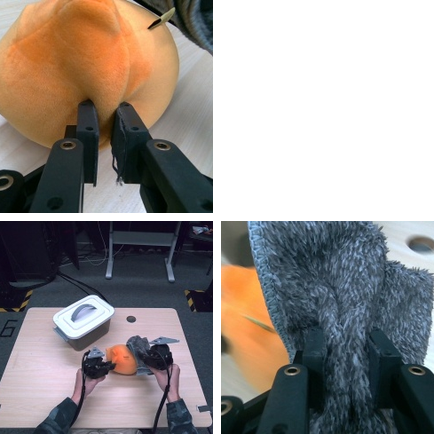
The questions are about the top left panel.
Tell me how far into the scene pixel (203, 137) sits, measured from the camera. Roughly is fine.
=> 24 centimeters
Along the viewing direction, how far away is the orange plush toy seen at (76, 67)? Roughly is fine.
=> 9 centimeters
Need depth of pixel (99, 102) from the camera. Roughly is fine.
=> 10 centimeters
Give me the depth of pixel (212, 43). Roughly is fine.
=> 13 centimeters
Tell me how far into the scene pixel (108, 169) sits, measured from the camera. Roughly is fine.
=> 17 centimeters
